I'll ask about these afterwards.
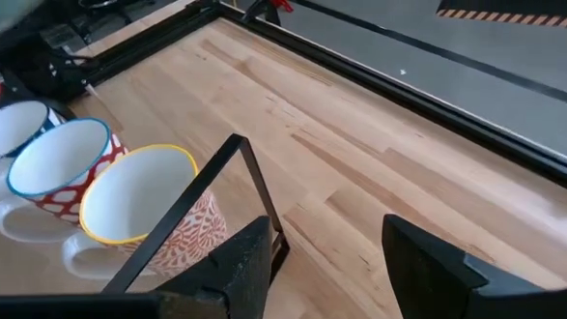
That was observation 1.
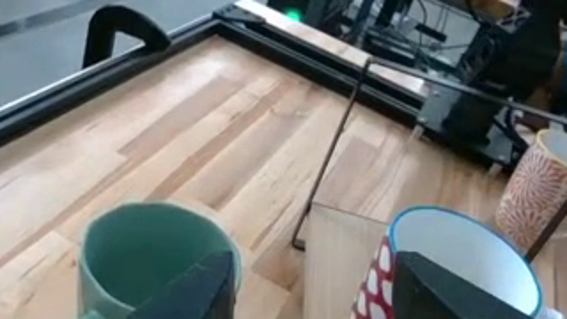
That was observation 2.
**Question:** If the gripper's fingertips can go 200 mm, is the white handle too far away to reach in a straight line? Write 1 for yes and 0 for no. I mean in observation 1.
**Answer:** 1

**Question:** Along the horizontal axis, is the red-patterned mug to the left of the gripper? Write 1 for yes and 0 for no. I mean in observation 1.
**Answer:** 1

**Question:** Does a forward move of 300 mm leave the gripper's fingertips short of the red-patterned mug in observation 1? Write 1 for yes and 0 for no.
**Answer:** 0

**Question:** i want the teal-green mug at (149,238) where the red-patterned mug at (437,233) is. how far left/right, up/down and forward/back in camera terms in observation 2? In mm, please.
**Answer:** Right: 166 mm, then up: 7 mm, then back: 35 mm

